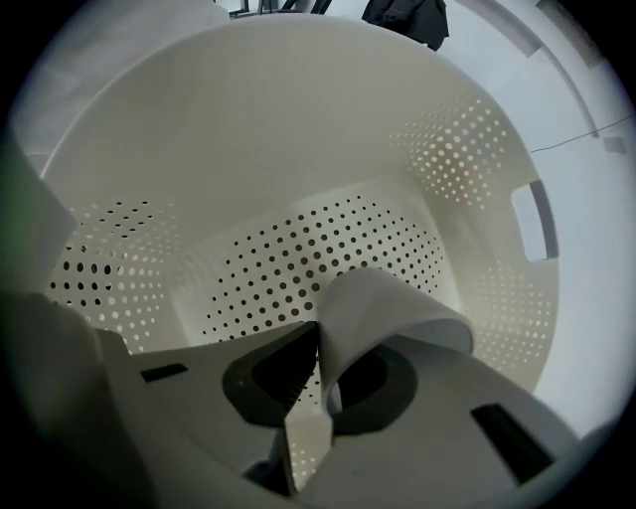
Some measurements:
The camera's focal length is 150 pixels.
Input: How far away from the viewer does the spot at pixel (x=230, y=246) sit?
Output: I'd estimate 350mm.
